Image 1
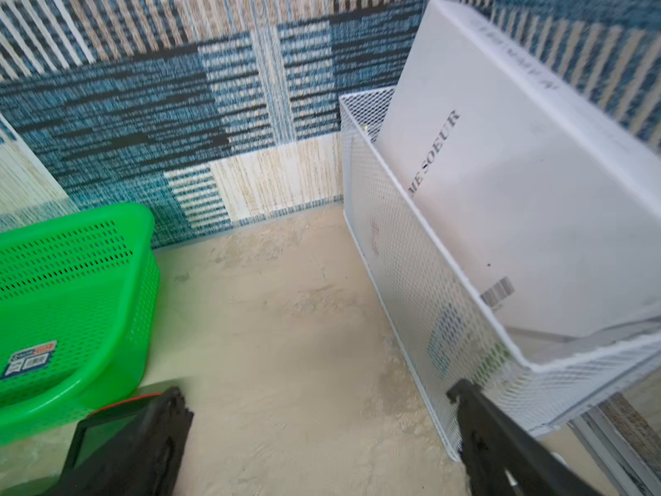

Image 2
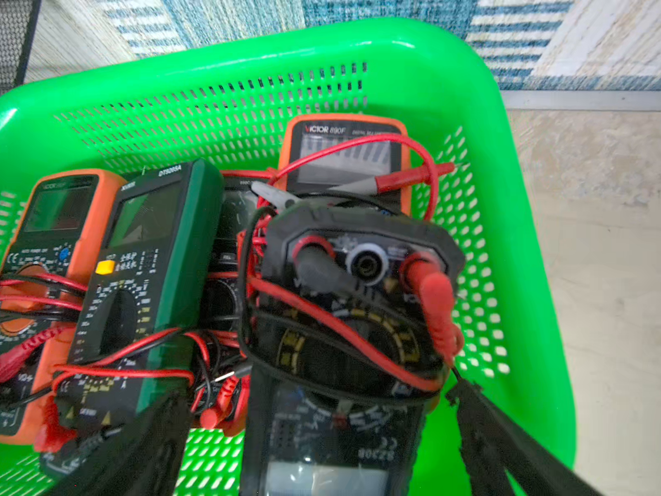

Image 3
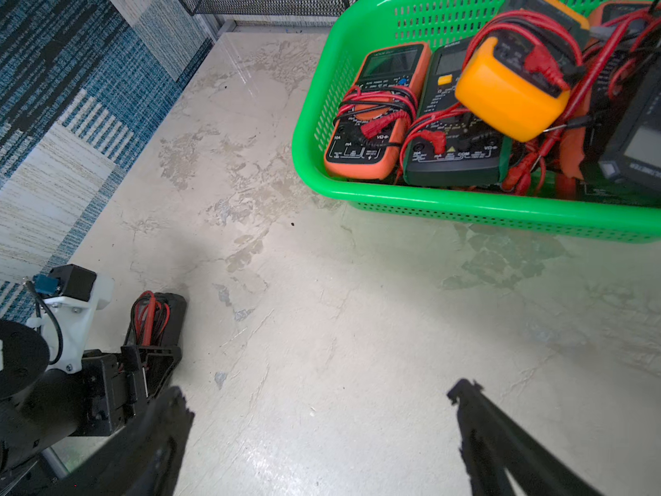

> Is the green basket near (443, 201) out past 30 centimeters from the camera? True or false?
False.
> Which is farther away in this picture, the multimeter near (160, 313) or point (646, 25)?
The multimeter near (160, 313).
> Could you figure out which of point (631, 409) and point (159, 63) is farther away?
Point (159, 63).
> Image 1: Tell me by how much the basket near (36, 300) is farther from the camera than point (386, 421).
~13.6 centimeters.
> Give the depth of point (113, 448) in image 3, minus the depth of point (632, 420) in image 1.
-18.7 centimeters.
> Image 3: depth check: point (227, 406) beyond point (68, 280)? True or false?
True.
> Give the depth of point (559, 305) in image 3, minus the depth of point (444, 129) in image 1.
3.6 centimeters.
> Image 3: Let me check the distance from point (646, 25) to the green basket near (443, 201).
~17.5 centimeters.
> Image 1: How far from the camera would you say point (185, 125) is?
~39.8 centimeters.
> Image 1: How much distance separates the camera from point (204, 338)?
~34.2 centimeters.
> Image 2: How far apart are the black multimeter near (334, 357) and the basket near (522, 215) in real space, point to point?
~11.2 centimeters.
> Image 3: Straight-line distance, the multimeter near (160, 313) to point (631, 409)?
~45.6 centimeters.
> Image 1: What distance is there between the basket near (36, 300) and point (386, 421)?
~52.4 centimeters.
